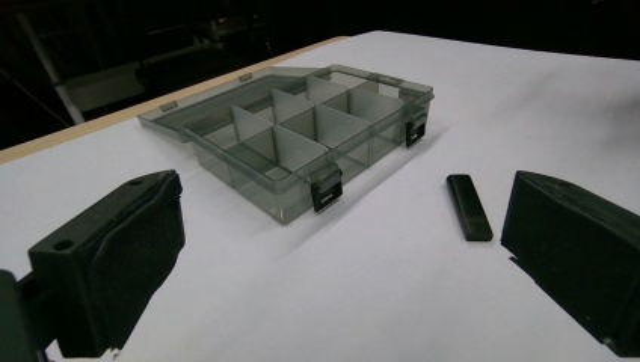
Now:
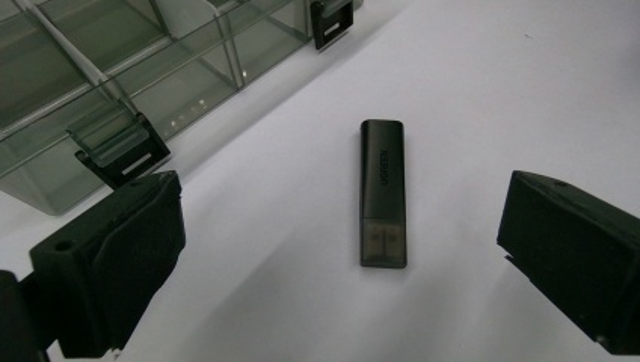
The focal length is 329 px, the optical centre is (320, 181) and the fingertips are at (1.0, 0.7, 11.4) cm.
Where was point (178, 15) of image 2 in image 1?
[334, 130]
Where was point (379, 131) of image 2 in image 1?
[458, 180]
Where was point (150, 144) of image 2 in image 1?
[336, 187]
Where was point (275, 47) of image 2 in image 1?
[382, 147]
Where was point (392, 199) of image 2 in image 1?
[475, 206]
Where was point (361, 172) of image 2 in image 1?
[453, 198]
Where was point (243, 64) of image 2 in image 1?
[372, 153]
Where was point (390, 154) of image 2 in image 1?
[468, 189]
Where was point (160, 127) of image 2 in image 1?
[342, 178]
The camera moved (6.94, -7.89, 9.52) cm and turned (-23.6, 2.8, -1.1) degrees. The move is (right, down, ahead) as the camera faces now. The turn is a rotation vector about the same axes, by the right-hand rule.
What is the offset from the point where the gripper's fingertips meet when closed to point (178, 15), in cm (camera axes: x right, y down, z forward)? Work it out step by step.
Same point in image 1: (334, 130)
Lens distortion: small
Without the rotation = (334, 130) rotated by (23.6, -2.8, 1.1) degrees = (321, -28)
Disparity in x = 321 - 178 = 143 px
Pixels from centre = 321 - 320 = 1 px
Depth = (focal length × move right - pixels from centre × move ahead) / disparity = (329 × 6.94 - 1 × 9.52) / 143 = (2283.26 - 9.52) / 143 = 2273.74 / 143 = 15.9 cm
Right of the camera = (x - centre x) × depth / focal length = (178 - 320) × 15.9 / 329 = -6.9 cm
Down from the camera = (y - centre y) × depth / focal length = (15 - 181) × 15.9 / 329 = -8.0 cm
Offset = (right, down, depth) - fingertips = (-6.9, -8.0, 15.9) - (1.0, 0.7, 11.4) = (-7.9, -8.7, 4.5) cm
Between the fingers? no
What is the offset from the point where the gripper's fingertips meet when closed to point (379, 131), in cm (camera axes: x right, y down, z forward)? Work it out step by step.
Same point in image 1: (458, 180)
Lens distortion: small
Without the rotation = (458, 180) rotated by (23.6, -2.8, 1.1) degrees = (452, 40)
Disparity in y = 40 - 131 = -91 px
Pixels from centre = 40 - 181 = -141 px
Depth = (focal length × move down - pixels from centre × move ahead) / disparity = (329 × (-7.89) - (-141) × 9.52) / (-91) = (-2595.81 - (-1342.32)) / (-91) = -1253.49 / (-91) = 13.8 cm
Right of the camera = (x - centre x) × depth / focal length = (379 - 320) × 13.8 / 329 = 2.5 cm
Down from the camera = (y - centre y) × depth / focal length = (131 - 181) × 13.8 / 329 = -2.1 cm
Offset = (right, down, depth) - fingertips = (2.5, -2.1, 13.8) - (1.0, 0.7, 11.4) = (1.5, -2.8, 2.4) cm
Between the fingers? no
